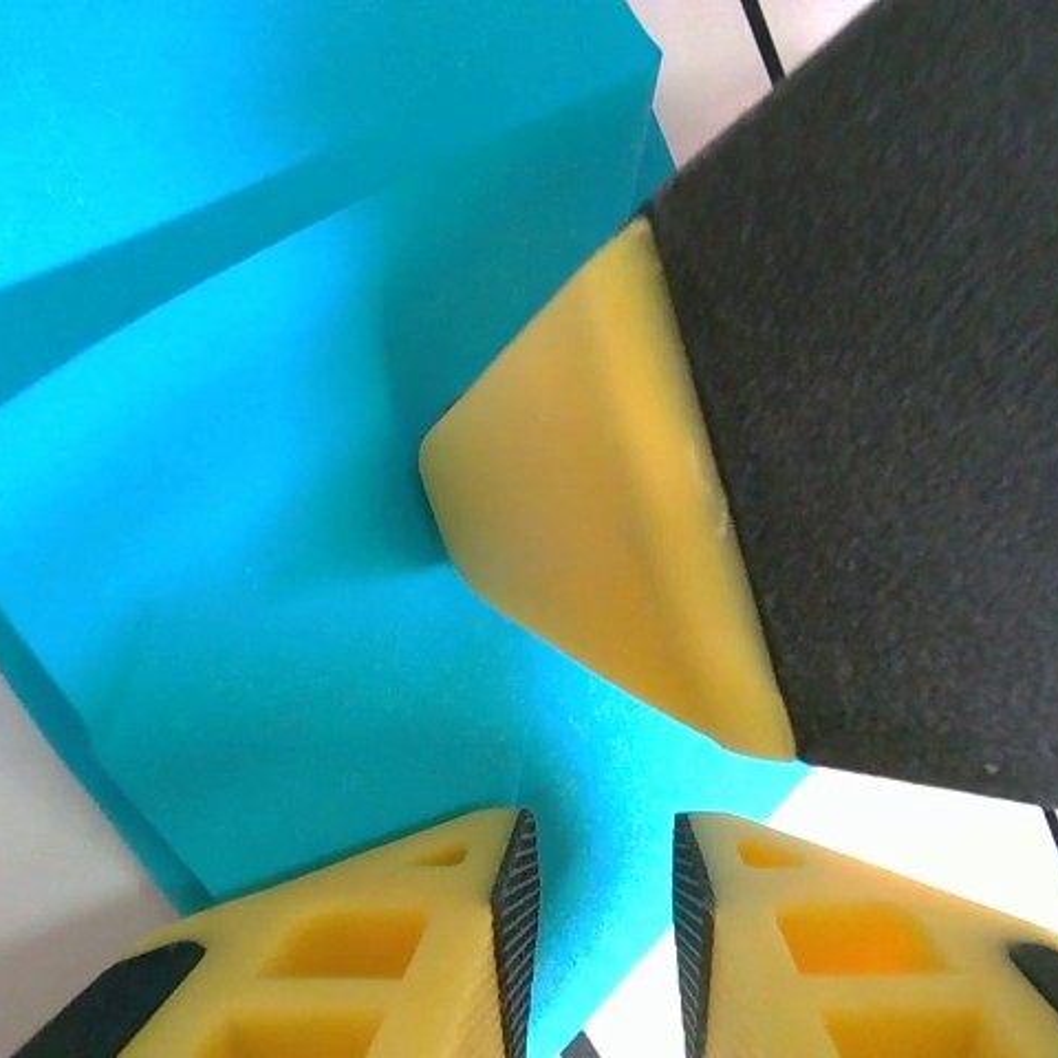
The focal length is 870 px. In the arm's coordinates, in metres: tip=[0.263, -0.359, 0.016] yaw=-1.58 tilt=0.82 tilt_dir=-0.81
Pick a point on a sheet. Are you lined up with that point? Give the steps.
Sheet: pixel (221, 552)
Spot straight below the gripper: (558, 834)
Offset right in the picture ≈ -0.039 m
Offset up in the picture ≈ 0.032 m
Picture right, in the arm's axes = (cos(yaw), sin(yaw)) = (cos(-1.58), sin(-1.58)) = (-0.009, -1.000)
Picture up, in the arm's axes = (-sin(yaw), cos(yaw)) = (1.000, -0.009)
Move = offset right × picture right + offset up × picture up = -0.039 × (-0.009, -1.000) + 0.032 × (1.000, -0.009) = (0.032, 0.039) m
Target = tip + move = (0.263, -0.359) + (0.032, 0.039) = (0.295, -0.320) m
Length of the move = √(0.032² + 0.039²) = 0.050 m
Lined up (within 0.02 m)? 0.050 ≥ 0.02, so no
